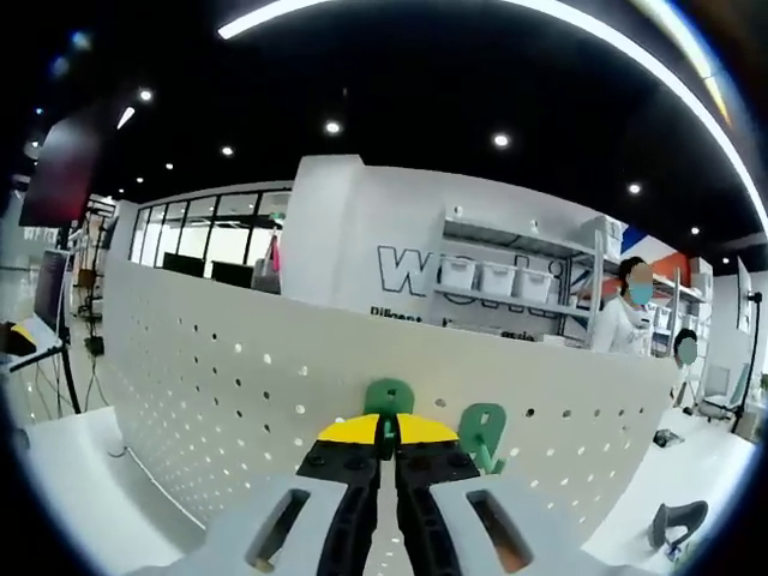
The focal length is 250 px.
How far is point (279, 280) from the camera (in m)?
2.455
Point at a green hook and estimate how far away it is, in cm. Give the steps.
Position in the image: (388, 397)
Edges: (364, 394), (415, 399)
Size in pixels = √((415 - 364)² + (399 - 394)²) = 51 px
Actual size ≈ 2.6 cm
Distance from the camera = focal length × actual size / size in pixels = 250 × 2.6 / 51 = 12.7 cm
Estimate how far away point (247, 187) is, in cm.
351.9
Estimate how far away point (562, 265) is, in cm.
230.9
